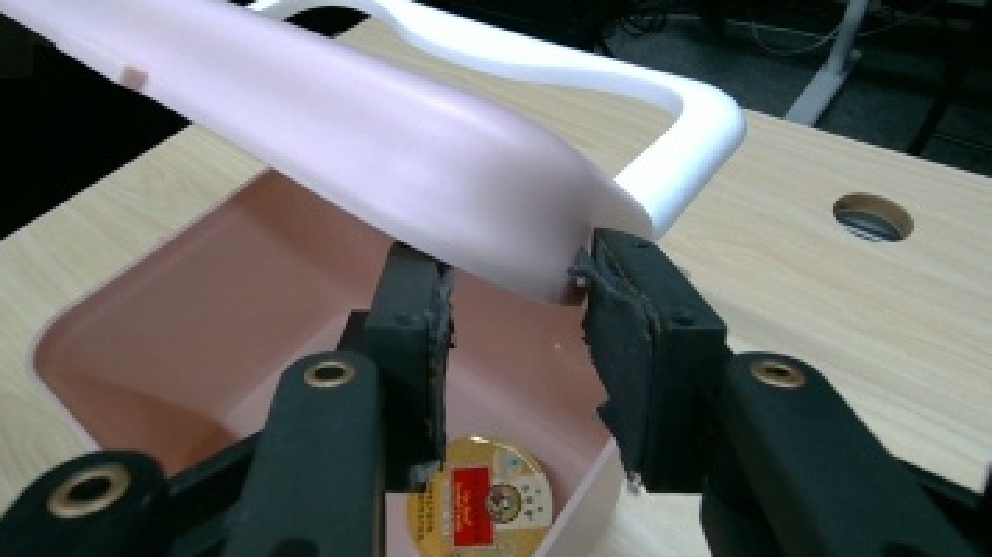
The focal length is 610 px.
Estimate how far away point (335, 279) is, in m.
0.365
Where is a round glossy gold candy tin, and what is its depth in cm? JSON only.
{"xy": [483, 511], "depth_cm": 28.1}
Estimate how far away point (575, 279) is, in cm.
9.3
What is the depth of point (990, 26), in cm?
96.8
